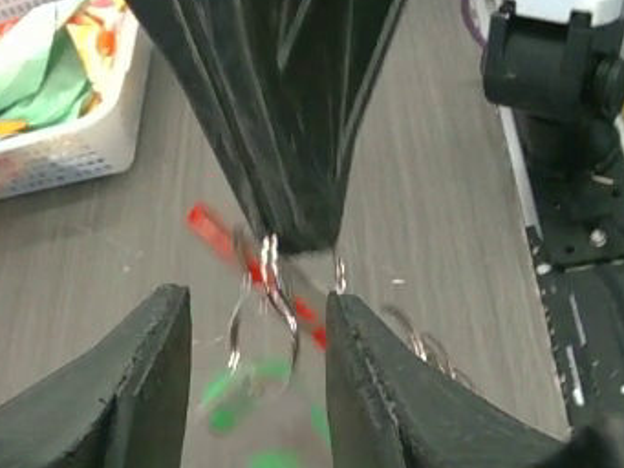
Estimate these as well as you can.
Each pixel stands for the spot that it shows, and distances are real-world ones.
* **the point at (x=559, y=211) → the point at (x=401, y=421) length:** 0.527m
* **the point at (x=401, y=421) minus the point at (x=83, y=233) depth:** -0.641m
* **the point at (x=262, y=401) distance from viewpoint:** 0.572m
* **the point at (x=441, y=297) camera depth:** 0.579m
